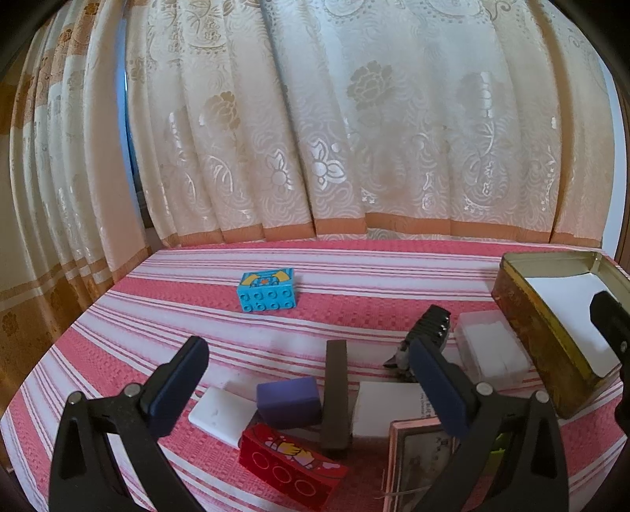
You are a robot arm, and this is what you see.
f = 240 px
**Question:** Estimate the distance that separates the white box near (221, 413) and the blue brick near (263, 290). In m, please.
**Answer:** 0.146 m

